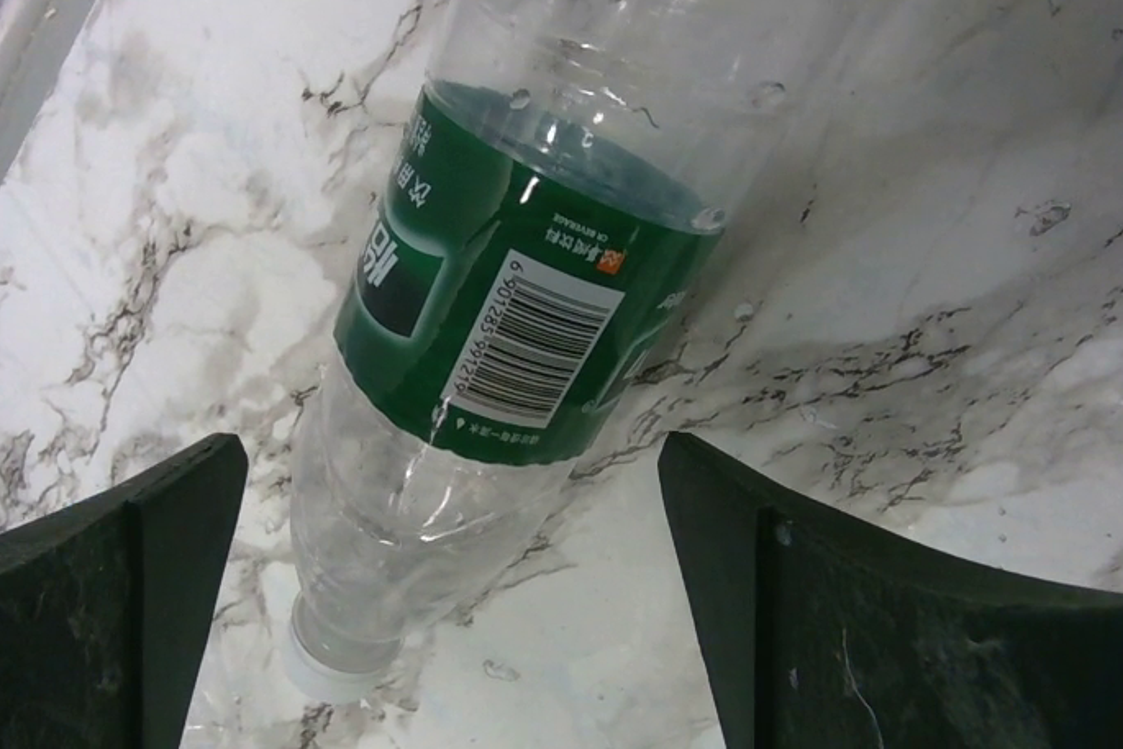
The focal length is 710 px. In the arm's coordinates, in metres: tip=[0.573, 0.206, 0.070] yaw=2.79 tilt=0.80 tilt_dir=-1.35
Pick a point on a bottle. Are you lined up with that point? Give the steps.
Bottle: at (622, 69)
Spot straight below the gripper: (448, 447)
Gap right in the picture ≈ 0.019 m
Gap up in the picture ≈ 0.079 m
Picture right, in the arm's axes = (cos(yaw), sin(yaw)) = (cos(2.79), sin(2.79)) = (-0.939, 0.344)
Picture up, in the arm's axes = (-sin(yaw), cos(yaw)) = (-0.344, -0.939)
Move = gap right × picture right + gap up × picture up = 0.019 × (-0.939, 0.344) + 0.079 × (-0.344, -0.939) = (-0.045, -0.068) m
Target = tip + move = (0.573, 0.206) + (-0.045, -0.068) = (0.528, 0.138) m
Distance to move = √((-0.045)² + (-0.068)²) = 0.082 m
Lined up (within 0.02 m)? 0.082 ≥ 0.02, so no
